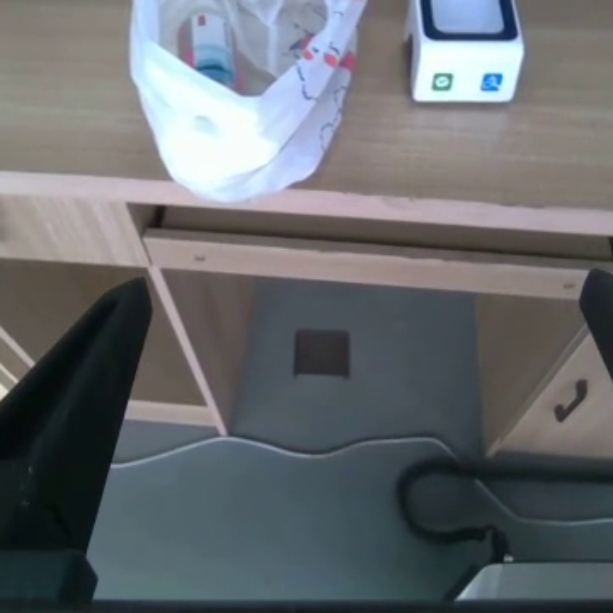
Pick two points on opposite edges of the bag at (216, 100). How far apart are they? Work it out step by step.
Physical span ≈ 16.7 cm
Endpoints: (140, 100), (343, 100)
Apparent span = 343 − 140 = 203 px
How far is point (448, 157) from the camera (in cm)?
50.4
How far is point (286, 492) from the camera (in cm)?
105.9
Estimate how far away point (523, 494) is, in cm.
105.6
